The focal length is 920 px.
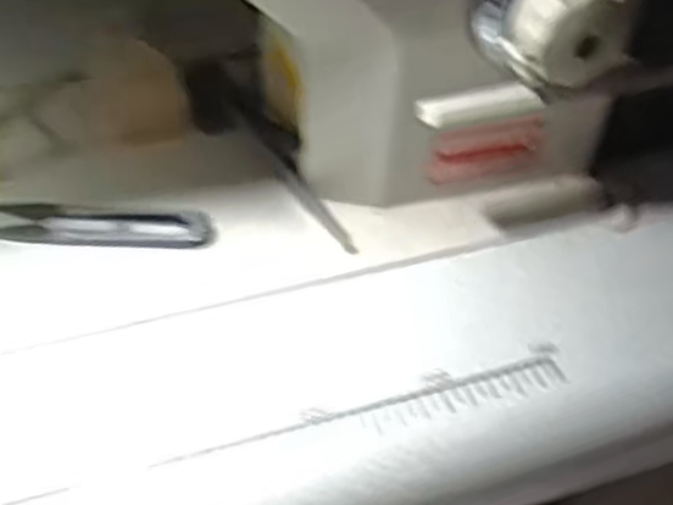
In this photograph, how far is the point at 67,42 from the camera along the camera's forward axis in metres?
0.478

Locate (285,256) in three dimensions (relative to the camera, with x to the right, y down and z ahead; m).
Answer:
(-0.022, 0.002, 0.409)

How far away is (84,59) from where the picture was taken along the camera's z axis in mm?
480

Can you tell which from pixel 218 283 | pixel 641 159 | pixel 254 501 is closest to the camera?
pixel 254 501

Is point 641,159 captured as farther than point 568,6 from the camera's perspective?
Yes

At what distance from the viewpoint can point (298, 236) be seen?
418 millimetres

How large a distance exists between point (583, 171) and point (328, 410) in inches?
7.50

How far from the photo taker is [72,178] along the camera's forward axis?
0.439 m

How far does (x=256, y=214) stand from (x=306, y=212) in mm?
23

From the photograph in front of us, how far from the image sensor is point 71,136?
0.460 m

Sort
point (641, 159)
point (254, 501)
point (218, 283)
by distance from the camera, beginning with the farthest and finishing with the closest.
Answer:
point (641, 159) > point (218, 283) > point (254, 501)

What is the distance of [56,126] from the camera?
0.462 meters

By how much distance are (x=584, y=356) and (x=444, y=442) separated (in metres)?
0.076

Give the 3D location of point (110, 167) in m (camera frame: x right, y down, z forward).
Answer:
(-0.109, -0.041, 0.450)

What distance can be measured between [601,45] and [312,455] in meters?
0.193

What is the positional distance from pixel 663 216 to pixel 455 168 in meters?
0.103

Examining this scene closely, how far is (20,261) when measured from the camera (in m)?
0.401

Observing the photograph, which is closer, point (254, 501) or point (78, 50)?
point (254, 501)

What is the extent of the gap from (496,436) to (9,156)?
25.9cm

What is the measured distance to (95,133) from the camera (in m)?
0.457

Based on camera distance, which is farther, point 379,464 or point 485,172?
point 485,172

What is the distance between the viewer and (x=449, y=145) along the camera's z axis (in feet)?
1.343

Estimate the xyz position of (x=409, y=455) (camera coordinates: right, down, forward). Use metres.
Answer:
(0.027, 0.076, 0.342)
